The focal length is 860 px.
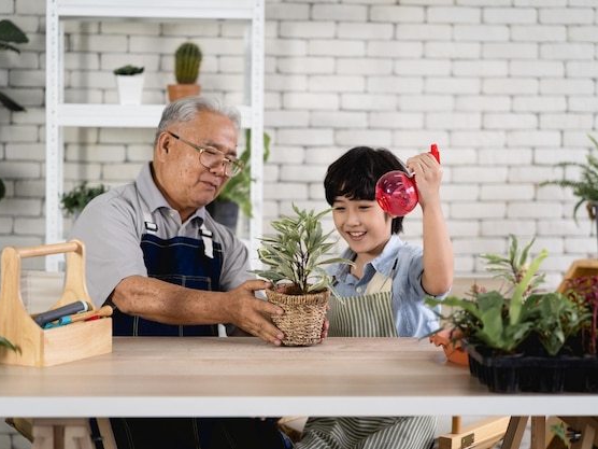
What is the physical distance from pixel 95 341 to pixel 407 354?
0.75 meters

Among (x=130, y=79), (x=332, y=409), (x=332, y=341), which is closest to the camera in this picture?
(x=332, y=409)

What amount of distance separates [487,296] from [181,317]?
974 mm

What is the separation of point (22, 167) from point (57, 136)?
1.68 feet

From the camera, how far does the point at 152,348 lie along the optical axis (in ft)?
7.06

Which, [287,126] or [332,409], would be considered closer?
[332,409]

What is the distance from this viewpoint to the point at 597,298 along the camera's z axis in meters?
1.72

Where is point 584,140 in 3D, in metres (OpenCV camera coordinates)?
(1.52, -0.45, 4.56)

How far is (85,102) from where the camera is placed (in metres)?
4.38

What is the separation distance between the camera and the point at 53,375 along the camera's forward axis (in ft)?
5.95

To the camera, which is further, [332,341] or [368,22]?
[368,22]

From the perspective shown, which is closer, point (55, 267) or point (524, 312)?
point (524, 312)

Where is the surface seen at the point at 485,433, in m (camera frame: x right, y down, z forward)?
(0.53, 0.59, 2.43)

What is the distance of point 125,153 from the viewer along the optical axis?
4.42 meters

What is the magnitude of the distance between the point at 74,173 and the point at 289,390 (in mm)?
3026

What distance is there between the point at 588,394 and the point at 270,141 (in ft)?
9.75

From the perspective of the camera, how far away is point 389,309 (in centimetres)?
260

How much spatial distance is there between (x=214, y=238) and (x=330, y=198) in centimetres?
45

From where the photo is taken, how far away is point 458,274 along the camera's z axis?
14.8 feet

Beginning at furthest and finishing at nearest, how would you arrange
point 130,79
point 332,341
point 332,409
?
point 130,79 → point 332,341 → point 332,409

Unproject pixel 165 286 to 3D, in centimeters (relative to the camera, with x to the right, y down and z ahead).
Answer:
(-37, 17, 238)

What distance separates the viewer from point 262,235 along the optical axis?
172 inches

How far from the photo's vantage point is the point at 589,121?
179 inches
